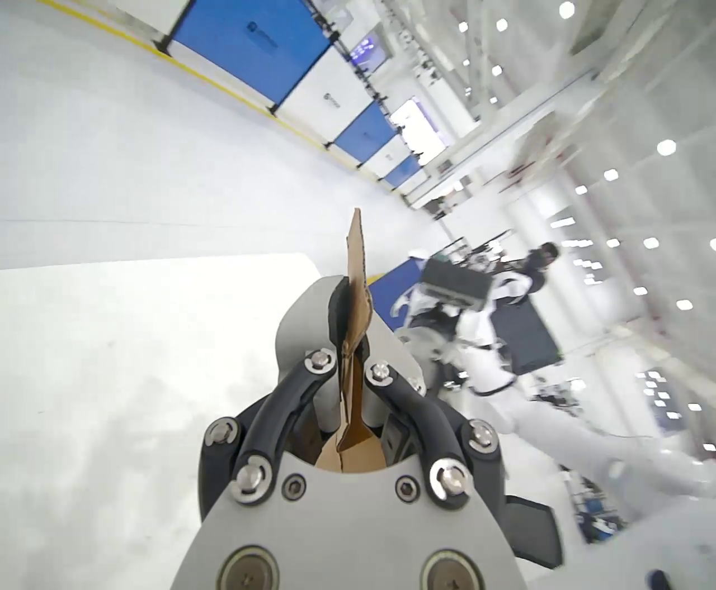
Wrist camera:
Checking the surface at x=576, y=155 against the surface at x=183, y=55, the farther from the camera turns out to be the surface at x=576, y=155.
In this image, the depth of the surface at x=550, y=208 is roughly 6.19 m.
The surface at x=151, y=124 sits 1.56 m from the camera.
The surface at x=550, y=208 and the surface at x=183, y=55 sit about 7.45 m from each other.
From where the picture was taken, the surface at x=447, y=200 is about 7.18 m away.
